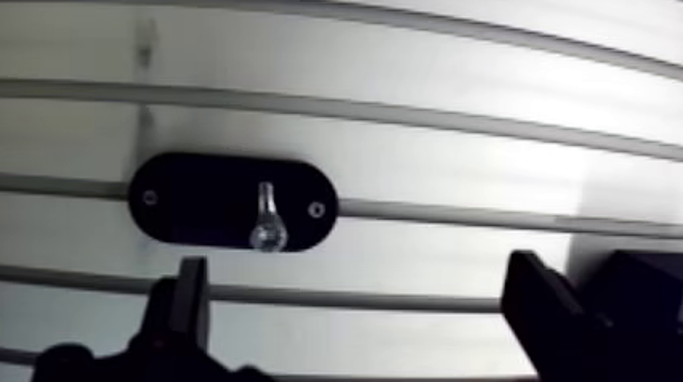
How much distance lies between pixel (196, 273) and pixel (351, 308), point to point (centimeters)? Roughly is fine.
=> Looks like 19cm.
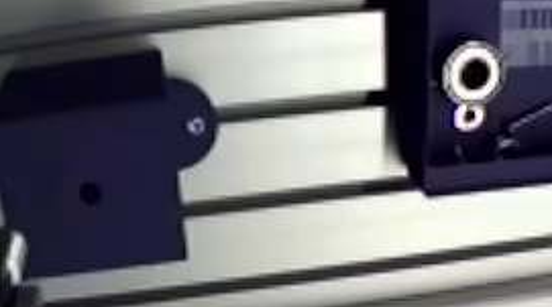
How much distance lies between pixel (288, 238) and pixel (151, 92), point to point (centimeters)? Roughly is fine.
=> Looks like 14cm.
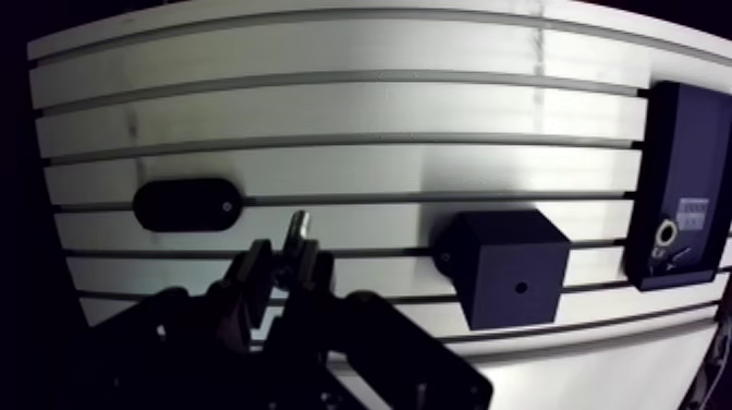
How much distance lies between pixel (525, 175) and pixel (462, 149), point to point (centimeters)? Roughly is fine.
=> Looks like 6cm.
